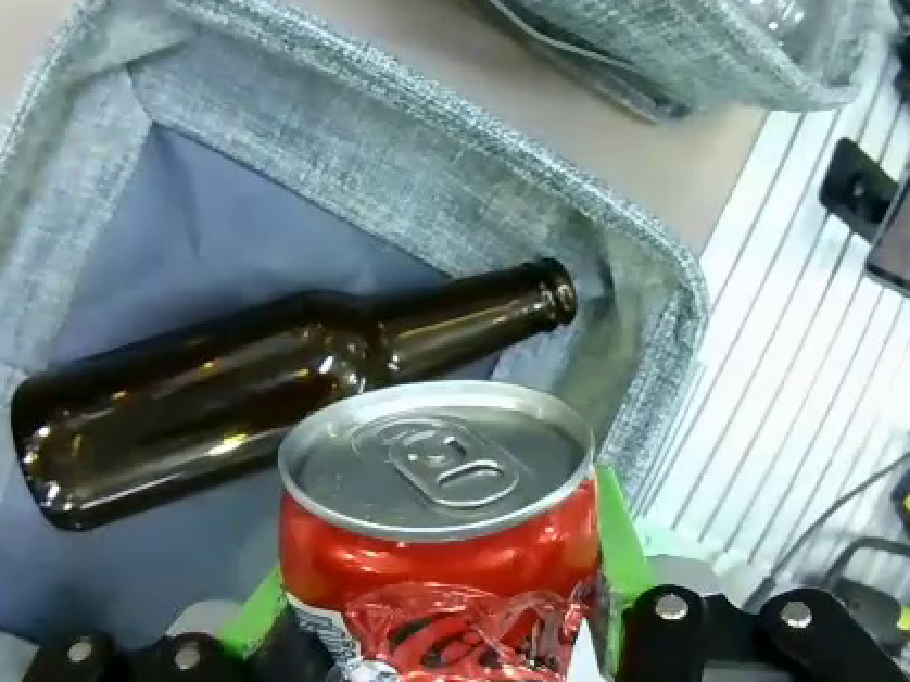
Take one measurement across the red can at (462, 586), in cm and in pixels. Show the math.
Physical size ~ 4.9 cm
Opposite edges: (288, 590), (594, 584)
Size in the image = sqrt((594 - 288)**2 + (590 - 584)**2) = 306 px
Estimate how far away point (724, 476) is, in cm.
53.2
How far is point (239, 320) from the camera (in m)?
0.241
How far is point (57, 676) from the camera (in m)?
0.094
